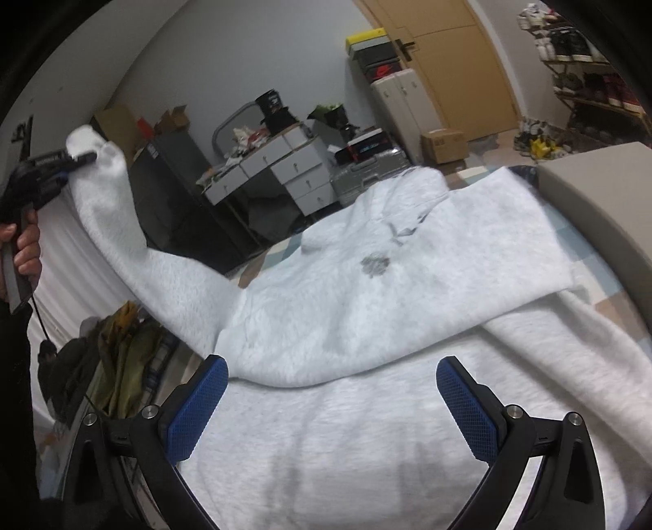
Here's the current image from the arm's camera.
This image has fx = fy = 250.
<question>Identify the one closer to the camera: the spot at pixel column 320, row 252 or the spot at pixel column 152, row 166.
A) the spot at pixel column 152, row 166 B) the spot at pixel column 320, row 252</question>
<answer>B</answer>
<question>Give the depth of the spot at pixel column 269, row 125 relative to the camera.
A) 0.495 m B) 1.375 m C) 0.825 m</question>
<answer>B</answer>
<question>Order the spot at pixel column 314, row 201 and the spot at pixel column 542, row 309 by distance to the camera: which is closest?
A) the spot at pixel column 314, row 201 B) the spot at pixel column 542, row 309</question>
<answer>B</answer>
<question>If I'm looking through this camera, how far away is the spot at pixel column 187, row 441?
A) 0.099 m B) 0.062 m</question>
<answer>B</answer>
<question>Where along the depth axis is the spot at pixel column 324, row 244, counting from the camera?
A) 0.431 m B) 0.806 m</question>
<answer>A</answer>
